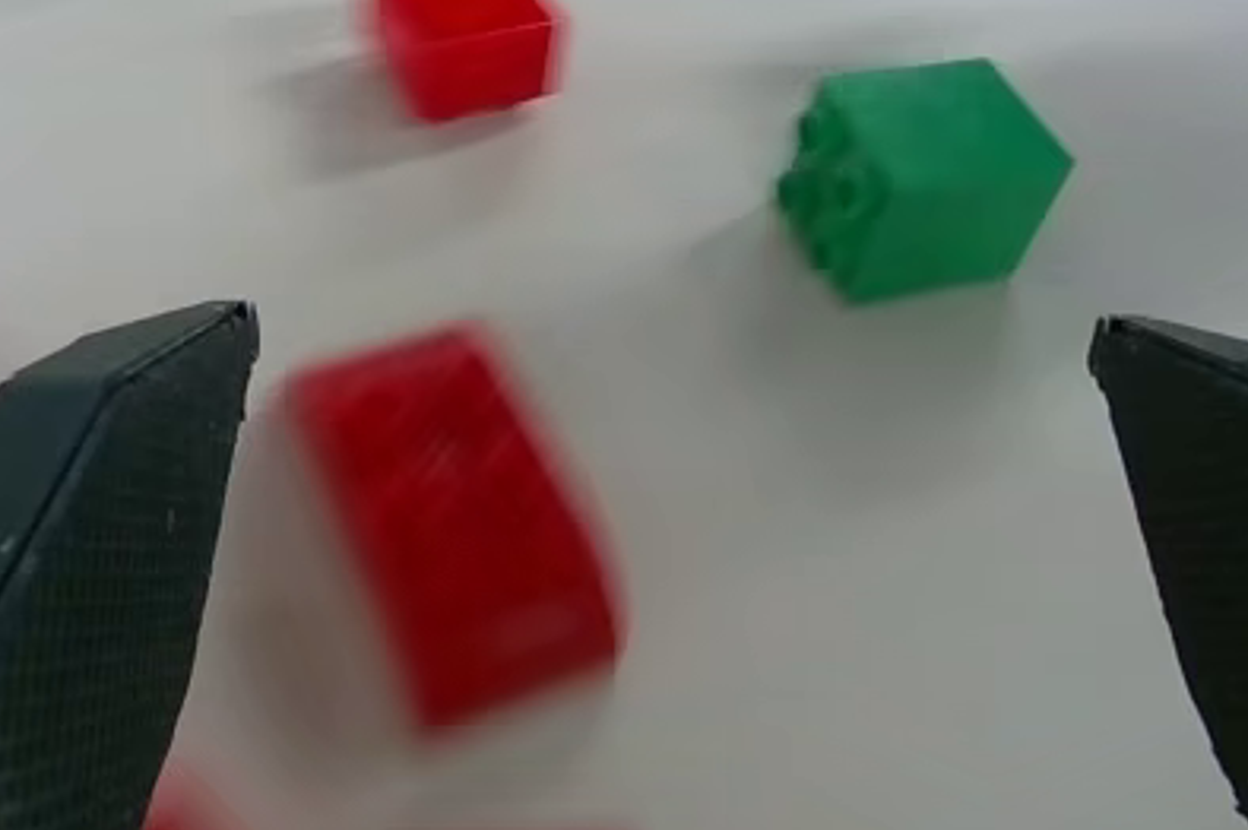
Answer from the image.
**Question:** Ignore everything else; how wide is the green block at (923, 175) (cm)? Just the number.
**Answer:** 5.4

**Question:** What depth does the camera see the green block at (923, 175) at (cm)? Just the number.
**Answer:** 21.6

